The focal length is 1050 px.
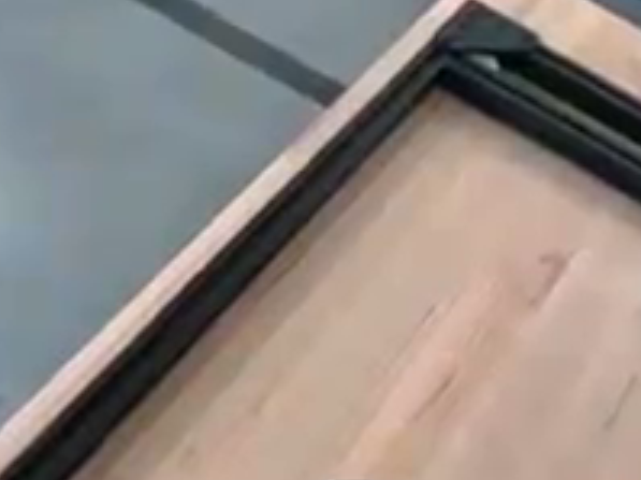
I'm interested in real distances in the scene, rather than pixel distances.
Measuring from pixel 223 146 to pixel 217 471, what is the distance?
4.250ft

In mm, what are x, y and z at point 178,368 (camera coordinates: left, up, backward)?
(73, -68, -553)

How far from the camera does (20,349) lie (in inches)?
57.85

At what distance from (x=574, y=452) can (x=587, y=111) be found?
27.8 cm

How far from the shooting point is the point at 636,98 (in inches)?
29.61

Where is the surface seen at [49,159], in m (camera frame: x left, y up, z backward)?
(0.416, 0.121, -1.692)

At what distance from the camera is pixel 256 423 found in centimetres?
54.0

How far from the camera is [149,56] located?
6.185ft

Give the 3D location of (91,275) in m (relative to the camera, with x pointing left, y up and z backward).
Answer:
(0.330, -0.056, -1.568)

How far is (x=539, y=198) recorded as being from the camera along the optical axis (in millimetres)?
688

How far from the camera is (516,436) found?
1.842 feet

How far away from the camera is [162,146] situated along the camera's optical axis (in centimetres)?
175.7

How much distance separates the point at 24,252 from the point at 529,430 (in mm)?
1145

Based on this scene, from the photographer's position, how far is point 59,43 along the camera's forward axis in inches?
73.24

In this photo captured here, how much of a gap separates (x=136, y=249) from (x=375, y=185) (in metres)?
0.996

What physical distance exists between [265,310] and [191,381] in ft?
0.207

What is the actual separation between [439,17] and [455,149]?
122 millimetres

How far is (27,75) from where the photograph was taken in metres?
1.800
